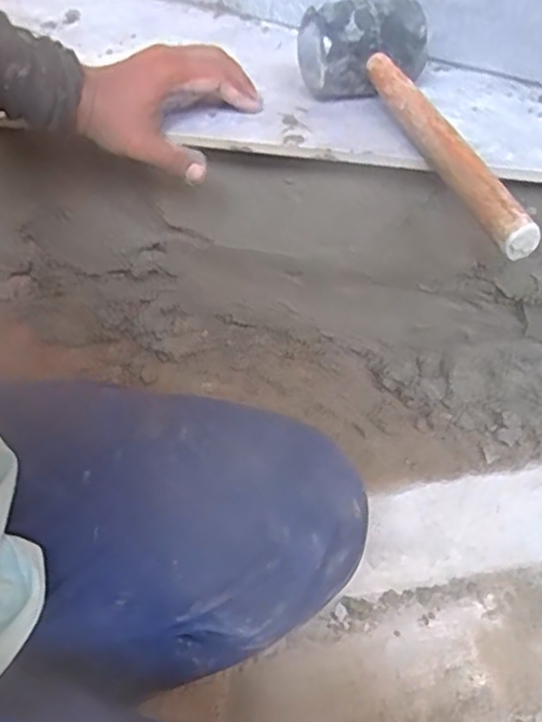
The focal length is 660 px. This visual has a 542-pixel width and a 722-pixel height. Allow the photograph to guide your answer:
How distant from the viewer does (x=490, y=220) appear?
433mm

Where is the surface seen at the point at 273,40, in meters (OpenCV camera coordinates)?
(0.003, -0.355, 0.779)

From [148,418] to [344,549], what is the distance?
0.156 meters

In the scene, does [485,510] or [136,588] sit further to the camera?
[485,510]

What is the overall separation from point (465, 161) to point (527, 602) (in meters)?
0.437

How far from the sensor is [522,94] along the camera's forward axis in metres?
0.589

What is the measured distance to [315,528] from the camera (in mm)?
405

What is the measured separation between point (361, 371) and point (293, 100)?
0.826ft

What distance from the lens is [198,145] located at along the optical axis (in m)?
0.578

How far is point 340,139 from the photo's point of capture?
549mm

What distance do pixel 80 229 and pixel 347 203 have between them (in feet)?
0.966

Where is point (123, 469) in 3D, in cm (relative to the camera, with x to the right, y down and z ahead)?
(-9.1, 6.7, 40.7)

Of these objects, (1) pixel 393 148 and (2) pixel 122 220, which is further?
(2) pixel 122 220

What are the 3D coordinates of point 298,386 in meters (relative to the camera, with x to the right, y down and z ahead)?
(0.027, 0.026, 0.639)

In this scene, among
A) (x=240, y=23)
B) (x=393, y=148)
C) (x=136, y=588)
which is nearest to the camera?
(x=136, y=588)

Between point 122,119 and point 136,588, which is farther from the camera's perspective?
point 122,119

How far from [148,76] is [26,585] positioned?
41.4 cm

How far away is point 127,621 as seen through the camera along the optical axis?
384 mm

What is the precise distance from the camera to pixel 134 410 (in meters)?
0.446

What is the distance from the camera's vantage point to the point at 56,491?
400mm

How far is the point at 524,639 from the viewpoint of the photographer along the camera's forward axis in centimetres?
61.8

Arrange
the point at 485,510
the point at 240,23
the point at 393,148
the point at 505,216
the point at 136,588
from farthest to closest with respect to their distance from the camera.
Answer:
the point at 240,23 > the point at 485,510 > the point at 393,148 > the point at 505,216 > the point at 136,588

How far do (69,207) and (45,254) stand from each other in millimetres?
68
